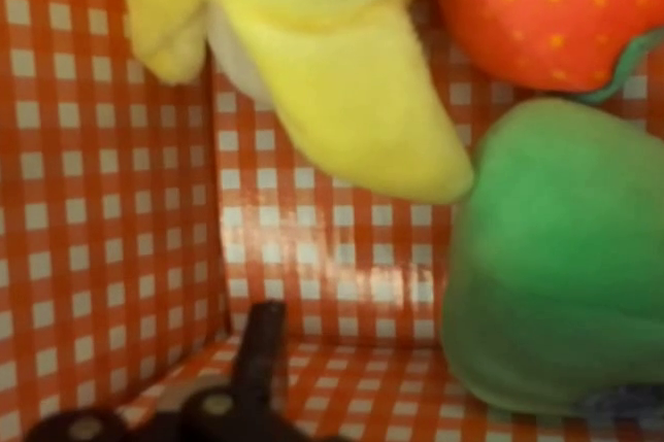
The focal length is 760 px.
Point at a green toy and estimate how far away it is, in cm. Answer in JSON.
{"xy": [606, 243], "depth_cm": 14.5}
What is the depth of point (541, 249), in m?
0.148
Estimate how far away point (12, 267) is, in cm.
15.4
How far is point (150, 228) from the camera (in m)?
0.190
